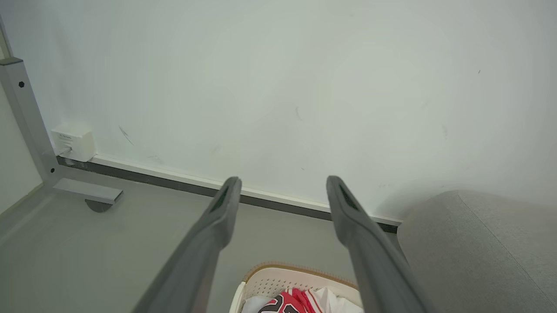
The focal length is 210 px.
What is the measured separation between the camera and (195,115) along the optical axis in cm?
59.2

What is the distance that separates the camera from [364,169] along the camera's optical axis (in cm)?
68.3

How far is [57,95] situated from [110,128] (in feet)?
0.511

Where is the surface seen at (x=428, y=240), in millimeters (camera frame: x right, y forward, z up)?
(399, 555, -198)

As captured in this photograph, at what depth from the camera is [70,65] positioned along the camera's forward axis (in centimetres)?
51.7

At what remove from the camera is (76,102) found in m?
0.572

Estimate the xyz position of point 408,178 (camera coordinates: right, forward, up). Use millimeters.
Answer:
(430, 701, -43)

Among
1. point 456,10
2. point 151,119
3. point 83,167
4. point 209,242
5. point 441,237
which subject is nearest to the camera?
point 209,242

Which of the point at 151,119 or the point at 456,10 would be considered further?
the point at 151,119

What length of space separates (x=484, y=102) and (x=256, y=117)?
62.0 cm

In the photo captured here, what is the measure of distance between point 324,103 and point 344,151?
168 mm

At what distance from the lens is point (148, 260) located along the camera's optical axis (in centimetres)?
53.2

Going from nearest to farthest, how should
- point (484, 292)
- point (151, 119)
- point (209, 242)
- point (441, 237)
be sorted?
point (209, 242) → point (484, 292) → point (441, 237) → point (151, 119)

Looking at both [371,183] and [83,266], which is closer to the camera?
[83,266]

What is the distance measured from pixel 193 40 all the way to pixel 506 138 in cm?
91.5

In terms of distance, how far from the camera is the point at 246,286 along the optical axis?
1.347ft

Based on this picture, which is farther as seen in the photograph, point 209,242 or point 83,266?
point 83,266

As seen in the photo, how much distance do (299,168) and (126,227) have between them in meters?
0.531

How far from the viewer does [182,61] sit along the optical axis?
0.513 meters

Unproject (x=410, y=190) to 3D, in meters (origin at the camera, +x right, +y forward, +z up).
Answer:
(0.456, 0.729, -0.084)

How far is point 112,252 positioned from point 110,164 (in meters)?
0.298

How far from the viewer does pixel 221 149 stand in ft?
2.137

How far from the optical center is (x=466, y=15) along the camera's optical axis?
0.444 m
